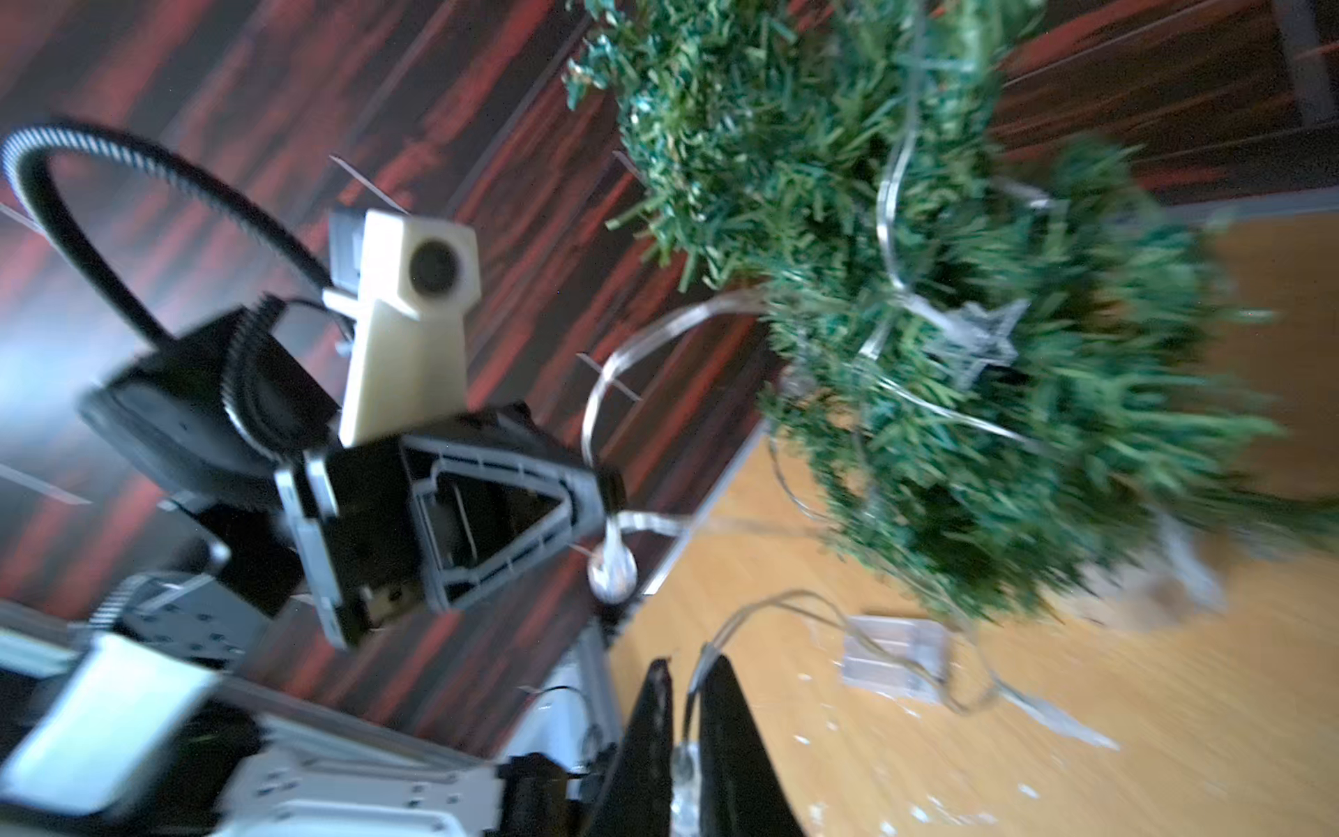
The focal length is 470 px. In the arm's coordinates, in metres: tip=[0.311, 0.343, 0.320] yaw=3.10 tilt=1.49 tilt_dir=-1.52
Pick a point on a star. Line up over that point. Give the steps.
Star: at (979, 342)
Where the gripper would land: below the picture
Gap right in the picture ≈ 0.088 m
Gap up in the picture ≈ 0.092 m
Picture right, in the arm's axes = (cos(yaw), sin(yaw)) = (cos(3.10), sin(3.10)) = (-0.999, 0.042)
Picture up, in the arm's axes = (-sin(yaw), cos(yaw)) = (-0.042, -0.999)
Move = gap right · picture right + gap up · picture up = 0.088 · (-0.999, 0.042) + 0.092 · (-0.042, -0.999) = (-0.092, -0.088) m
Goal = tip + move = (0.311, 0.343) + (-0.092, -0.088) = (0.219, 0.255) m
Length of the move = √((-0.092)² + (-0.088)²) = 0.127 m
Already lined up (within 0.02 m)? 0.127 ≥ 0.02, so no
